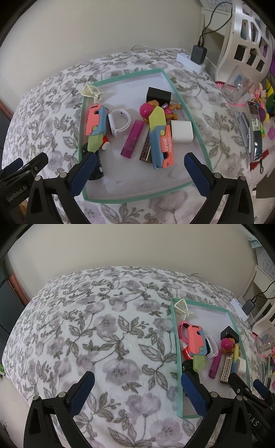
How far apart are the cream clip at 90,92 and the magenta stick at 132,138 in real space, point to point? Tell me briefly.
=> Estimated: 160 mm.
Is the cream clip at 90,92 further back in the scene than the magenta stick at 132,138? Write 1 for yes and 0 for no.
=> 1
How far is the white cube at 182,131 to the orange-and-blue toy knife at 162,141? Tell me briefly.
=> roughly 48 mm
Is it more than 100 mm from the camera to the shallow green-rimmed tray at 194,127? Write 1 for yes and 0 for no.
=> 1
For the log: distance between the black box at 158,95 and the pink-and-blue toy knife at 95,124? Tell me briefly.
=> approx 138 mm
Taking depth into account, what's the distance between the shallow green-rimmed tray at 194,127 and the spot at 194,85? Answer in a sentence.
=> The distance is about 167 mm.
